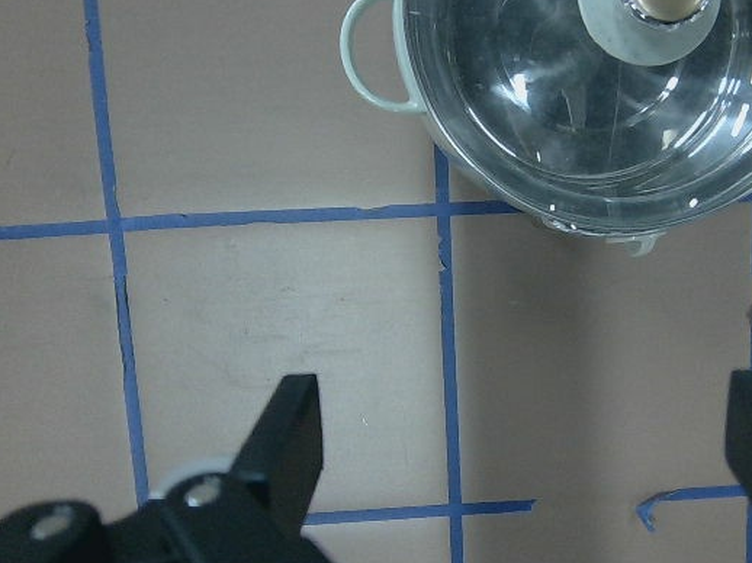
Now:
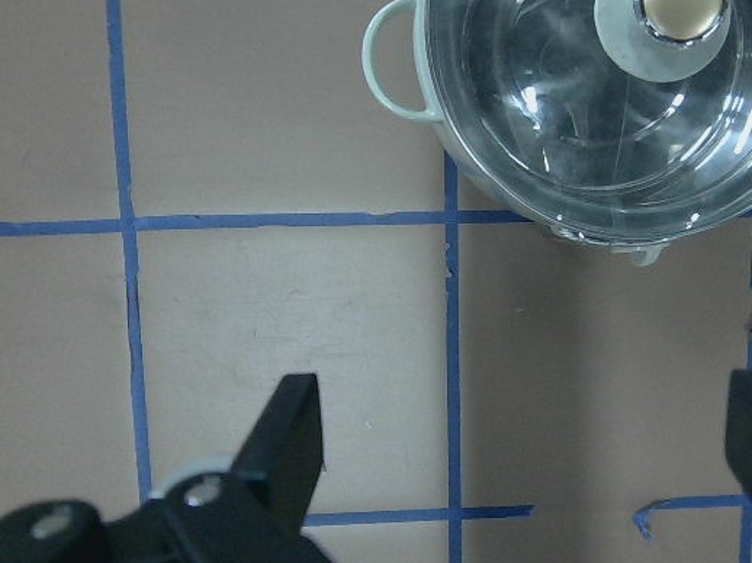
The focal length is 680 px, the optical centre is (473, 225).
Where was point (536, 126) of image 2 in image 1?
[525, 115]
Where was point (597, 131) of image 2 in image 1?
[589, 117]
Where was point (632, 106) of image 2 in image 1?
[624, 91]
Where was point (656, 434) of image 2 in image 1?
[659, 425]
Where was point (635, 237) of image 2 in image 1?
[628, 227]
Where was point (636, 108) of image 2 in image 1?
[628, 92]
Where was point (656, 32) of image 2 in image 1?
[642, 14]
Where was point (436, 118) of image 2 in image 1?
[419, 109]
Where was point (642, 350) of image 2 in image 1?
[642, 340]
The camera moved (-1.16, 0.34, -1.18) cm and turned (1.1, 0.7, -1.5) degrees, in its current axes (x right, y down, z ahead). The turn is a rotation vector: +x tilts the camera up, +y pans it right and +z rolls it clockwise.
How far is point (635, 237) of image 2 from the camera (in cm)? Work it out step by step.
Same point in image 1: (628, 227)
Lens distortion: small
Corrected for the turn = (628, 227) rotated by (-1.1, -0.7, 1.5) degrees = (619, 244)
Shift in x = 619 - 635 = -16 px
Pixels from centre = 619 - 473 = 146 px
Depth = (focal length * move right - pixels from centre * move ahead) / shift = (680 * (-1.16) - 146 * (-1.18)) / (-16) = (-788.8 - (-172.28)) / (-16) = -616.52 / (-16) = 38.5 cm
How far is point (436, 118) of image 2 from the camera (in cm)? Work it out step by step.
Same point in image 1: (419, 109)
Lens distortion: small
Corrected for the turn = (419, 109) rotated by (-1.1, -0.7, 1.5) degrees = (414, 121)
Shift in x = 414 - 436 = -22 px
Pixels from centre = 414 - 473 = -59 px
Depth = (focal length * move right - pixels from centre * move ahead) / shift = (680 * (-1.16) - (-59) * (-1.18)) / (-22) = (-788.8 - 69.62) / (-22) = -858.42 / (-22) = 39.0 cm
